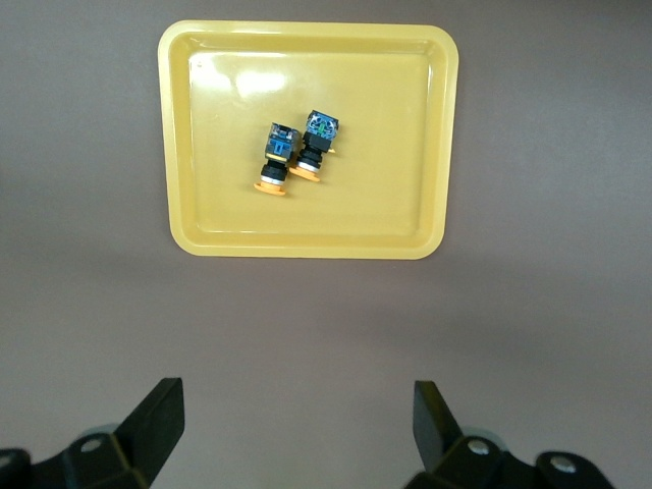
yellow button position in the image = Yellow button not found
the point at (616, 413) depth (from camera) = 56.4 cm
the yellow tray at (408, 122) distance from viewpoint = 47.7 cm
